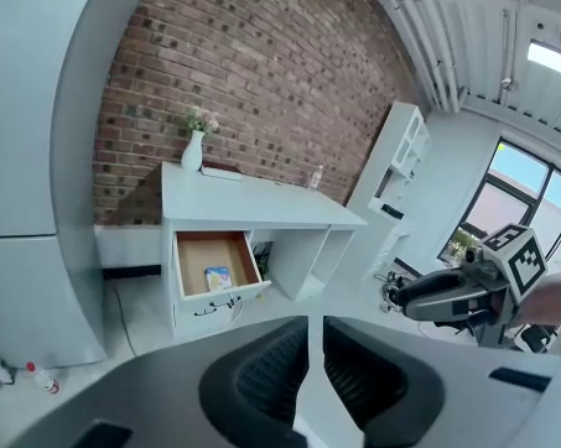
depth of pixel (455, 211): 6.6 feet.
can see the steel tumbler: No.
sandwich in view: No.
packet position in the image: (218, 277)
estimated depth of pixel (186, 76): 2.7 feet.
